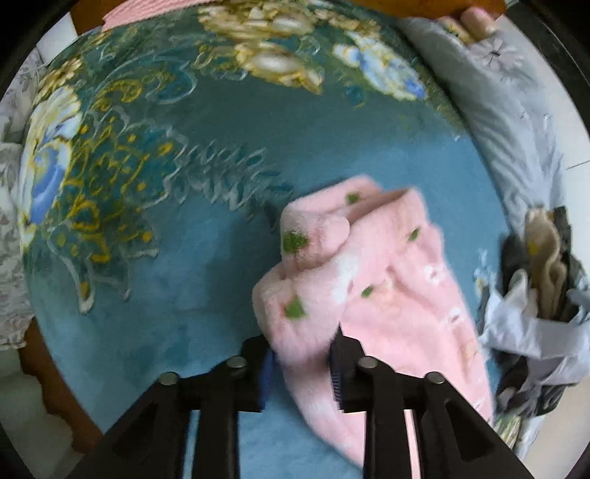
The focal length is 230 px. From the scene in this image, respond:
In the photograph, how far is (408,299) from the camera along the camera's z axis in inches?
6.36

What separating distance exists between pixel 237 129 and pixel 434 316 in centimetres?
23.9

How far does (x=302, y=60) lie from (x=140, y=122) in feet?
0.645

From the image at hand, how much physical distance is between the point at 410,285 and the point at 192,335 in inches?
6.46

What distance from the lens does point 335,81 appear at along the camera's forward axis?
0.208 metres

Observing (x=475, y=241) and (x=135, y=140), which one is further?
(x=475, y=241)

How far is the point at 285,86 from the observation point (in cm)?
18.5

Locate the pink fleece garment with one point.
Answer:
(353, 279)

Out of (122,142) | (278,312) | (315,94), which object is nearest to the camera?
(278,312)

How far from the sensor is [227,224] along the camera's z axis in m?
0.154

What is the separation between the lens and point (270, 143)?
6.70 inches

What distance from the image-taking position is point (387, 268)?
14.7 centimetres

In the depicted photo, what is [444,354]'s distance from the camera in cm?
17.8

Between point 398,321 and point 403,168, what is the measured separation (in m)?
0.161

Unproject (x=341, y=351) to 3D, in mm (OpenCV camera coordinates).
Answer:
(18, 39, 84)

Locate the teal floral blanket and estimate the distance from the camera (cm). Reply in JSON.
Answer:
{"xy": [155, 206], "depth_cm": 13.8}

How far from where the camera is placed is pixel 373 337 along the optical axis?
145 millimetres

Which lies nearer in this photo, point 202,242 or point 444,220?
point 202,242

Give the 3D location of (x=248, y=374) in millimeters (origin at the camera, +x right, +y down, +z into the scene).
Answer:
(-18, 43, 73)
